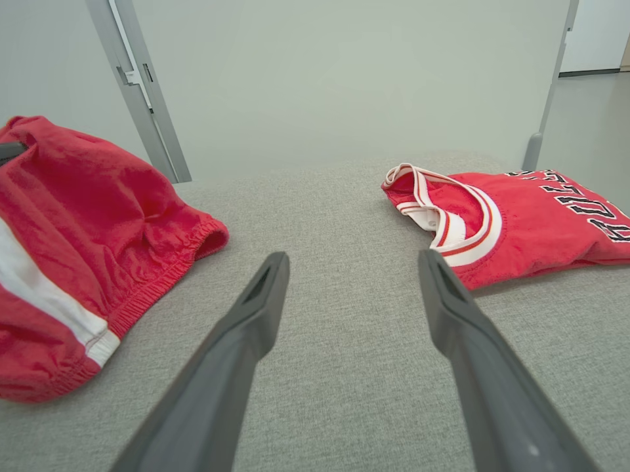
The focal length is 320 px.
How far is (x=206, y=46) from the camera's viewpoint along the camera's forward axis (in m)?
0.670

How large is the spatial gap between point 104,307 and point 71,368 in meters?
0.043

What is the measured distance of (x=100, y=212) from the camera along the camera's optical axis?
0.847 ft

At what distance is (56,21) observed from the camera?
61.7cm

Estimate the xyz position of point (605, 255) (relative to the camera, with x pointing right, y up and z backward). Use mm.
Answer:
(233, -16, -239)

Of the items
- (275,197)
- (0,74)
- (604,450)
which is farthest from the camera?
(0,74)

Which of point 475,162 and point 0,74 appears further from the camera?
point 0,74

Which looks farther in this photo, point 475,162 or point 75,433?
point 475,162

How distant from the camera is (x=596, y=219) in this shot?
0.846ft

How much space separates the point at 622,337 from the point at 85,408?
13.60 inches

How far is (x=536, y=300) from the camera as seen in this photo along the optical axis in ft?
0.744

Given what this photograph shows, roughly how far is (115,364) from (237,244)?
134mm

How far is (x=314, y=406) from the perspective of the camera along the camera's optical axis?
18.8 centimetres

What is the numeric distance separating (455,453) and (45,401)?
0.242 m

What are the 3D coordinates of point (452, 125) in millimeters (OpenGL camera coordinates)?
(365, 295, -833)

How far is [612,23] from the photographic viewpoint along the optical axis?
247.2cm

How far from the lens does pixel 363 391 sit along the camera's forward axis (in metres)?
0.191

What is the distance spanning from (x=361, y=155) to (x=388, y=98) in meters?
0.152

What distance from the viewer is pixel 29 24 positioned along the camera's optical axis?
61.3 centimetres

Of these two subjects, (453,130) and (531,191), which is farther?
(453,130)

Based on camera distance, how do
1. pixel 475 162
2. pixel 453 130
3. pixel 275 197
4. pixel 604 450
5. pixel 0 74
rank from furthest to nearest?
pixel 453 130, pixel 0 74, pixel 475 162, pixel 275 197, pixel 604 450

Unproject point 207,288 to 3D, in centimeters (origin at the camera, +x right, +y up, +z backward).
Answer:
(-8.6, -4.3, -27.0)

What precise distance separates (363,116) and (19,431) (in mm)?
777
